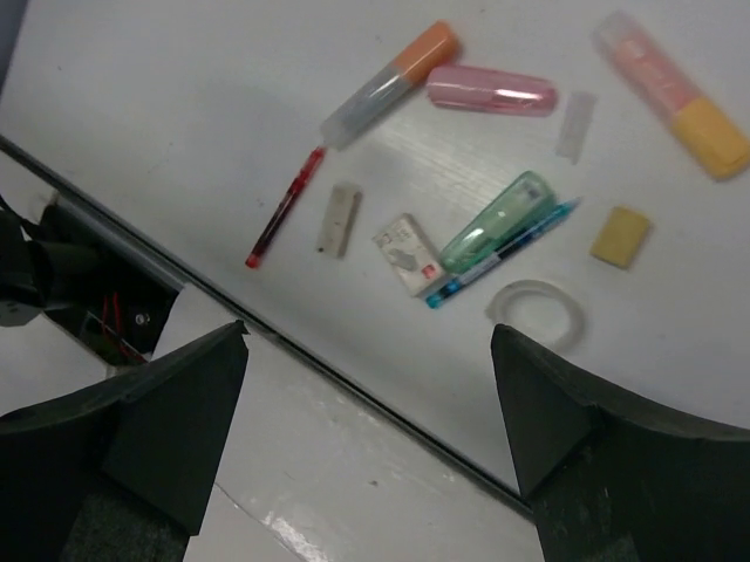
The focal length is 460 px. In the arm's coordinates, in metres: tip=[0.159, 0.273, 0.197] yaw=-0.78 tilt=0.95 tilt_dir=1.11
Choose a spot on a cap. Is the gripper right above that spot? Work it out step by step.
Cap: pixel (436, 46)
Where the gripper would land: (485, 310)
Offset right in the image ≈ -0.029 m
Offset up in the image ≈ 0.180 m
Image right, in the arm's axes = (cos(yaw), sin(yaw)) = (cos(-0.78), sin(-0.78)) = (0.711, -0.703)
Image up, in the arm's axes = (-sin(yaw), cos(yaw)) = (0.703, 0.711)
Move = offset right × image right + offset up × image up = -0.029 × (0.711, -0.703) + 0.180 × (0.703, 0.711) = (0.106, 0.148) m
Target = tip + move = (0.159, 0.273) + (0.106, 0.148) = (0.265, 0.421) m
Distance to move = √(0.106² + 0.148²) = 0.182 m
Lined up (within 0.02 m)? 0.182 ≥ 0.02, so no
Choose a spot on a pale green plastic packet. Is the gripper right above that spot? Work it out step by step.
Pale green plastic packet: pixel (527, 199)
Where the gripper would land: (485, 310)
Offset right in the image ≈ 0.029 m
Offset up in the image ≈ 0.073 m
Image right, in the arm's axes = (cos(yaw), sin(yaw)) = (cos(-0.78), sin(-0.78)) = (0.711, -0.703)
Image up, in the arm's axes = (-sin(yaw), cos(yaw)) = (0.703, 0.711)
Move = offset right × image right + offset up × image up = 0.029 × (0.711, -0.703) + 0.073 × (0.703, 0.711) = (0.072, 0.032) m
Target = tip + move = (0.159, 0.273) + (0.072, 0.032) = (0.231, 0.305) m
Distance to move = √(0.072² + 0.032²) = 0.079 m
Lined up (within 0.02 m)? 0.079 ≥ 0.02, so no
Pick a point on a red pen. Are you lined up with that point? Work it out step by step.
Red pen: pixel (316, 157)
Where the gripper would land: (485, 310)
Offset right in the image ≈ -0.132 m
Offset up in the image ≈ 0.117 m
Image right, in the arm's axes = (cos(yaw), sin(yaw)) = (cos(-0.78), sin(-0.78)) = (0.711, -0.703)
Image up, in the arm's axes = (-sin(yaw), cos(yaw)) = (0.703, 0.711)
Move = offset right × image right + offset up × image up = -0.132 × (0.711, -0.703) + 0.117 × (0.703, 0.711) = (-0.012, 0.176) m
Target = tip + move = (0.159, 0.273) + (-0.012, 0.176) = (0.147, 0.449) m
Distance to move = √((-0.012)² + 0.176²) = 0.176 m
Lined up (within 0.02 m)? 0.176 ≥ 0.02, so no
